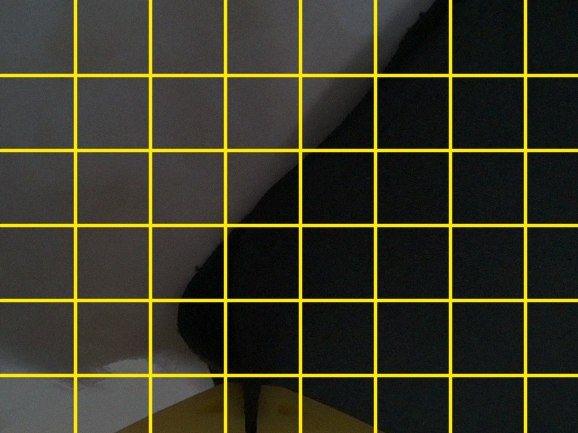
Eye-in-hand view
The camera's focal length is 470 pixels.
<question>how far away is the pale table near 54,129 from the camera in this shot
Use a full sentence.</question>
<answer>Looking through the camera, the pale table near 54,129 is about 0.070 meters away.</answer>
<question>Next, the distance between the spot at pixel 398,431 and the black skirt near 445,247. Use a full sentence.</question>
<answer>A string stretched from the spot at pixel 398,431 to the black skirt near 445,247 would measure 0.061 meters.</answer>
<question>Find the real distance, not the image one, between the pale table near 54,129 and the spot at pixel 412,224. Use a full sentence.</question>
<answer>The 3D distance between the pale table near 54,129 and the spot at pixel 412,224 comes to 0.078 meters.</answer>
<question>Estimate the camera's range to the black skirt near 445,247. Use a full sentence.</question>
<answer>In this image, the depth of the black skirt near 445,247 is roughly 0.118 meters.</answer>
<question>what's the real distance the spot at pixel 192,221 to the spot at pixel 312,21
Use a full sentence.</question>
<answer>The spot at pixel 312,21 lies at a distance from the spot at pixel 192,221 of about 0.042 meters.</answer>
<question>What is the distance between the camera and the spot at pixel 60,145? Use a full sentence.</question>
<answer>In this image, the depth of the spot at pixel 60,145 is roughly 0.071 meters.</answer>
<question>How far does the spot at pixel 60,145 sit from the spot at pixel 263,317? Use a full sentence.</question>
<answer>Between the spot at pixel 263,317 and the spot at pixel 60,145, the distance is 0.054 meters.</answer>
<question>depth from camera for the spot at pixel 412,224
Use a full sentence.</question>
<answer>The z-distance from the camera to the spot at pixel 412,224 is 0.111 meters.</answer>
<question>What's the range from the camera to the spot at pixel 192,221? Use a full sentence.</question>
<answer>Seen from the camera, the spot at pixel 192,221 lies at a depth of 0.087 meters.</answer>
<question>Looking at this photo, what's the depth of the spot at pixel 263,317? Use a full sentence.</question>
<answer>Measured from the camera, the spot at pixel 263,317 is 0.101 meters away.</answer>
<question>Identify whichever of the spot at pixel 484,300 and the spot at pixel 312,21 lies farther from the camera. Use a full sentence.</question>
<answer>Of the two, the spot at pixel 484,300 and the spot at pixel 312,21, the farther is the spot at pixel 484,300.</answer>
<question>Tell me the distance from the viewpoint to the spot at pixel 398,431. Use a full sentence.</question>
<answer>Judging by eye, the spot at pixel 398,431 is 0.139 meters from the camera.</answer>
